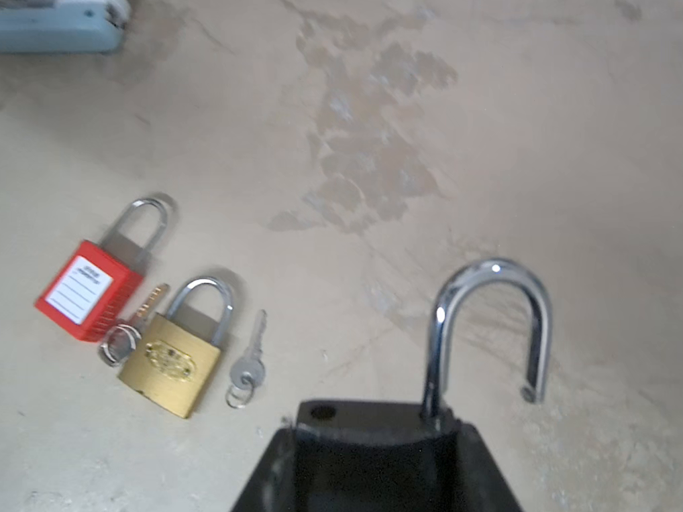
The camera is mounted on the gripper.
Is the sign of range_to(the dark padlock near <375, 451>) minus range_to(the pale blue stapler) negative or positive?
Negative.
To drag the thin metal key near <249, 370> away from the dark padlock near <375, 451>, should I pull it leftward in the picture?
Yes.
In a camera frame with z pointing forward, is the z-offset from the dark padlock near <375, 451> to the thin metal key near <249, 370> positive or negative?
Positive.
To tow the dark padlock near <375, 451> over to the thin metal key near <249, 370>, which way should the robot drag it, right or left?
Left.
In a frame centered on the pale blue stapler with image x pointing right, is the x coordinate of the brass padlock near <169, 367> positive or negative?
Positive.
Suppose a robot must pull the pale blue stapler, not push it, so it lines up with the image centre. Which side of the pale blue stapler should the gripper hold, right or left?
Right.
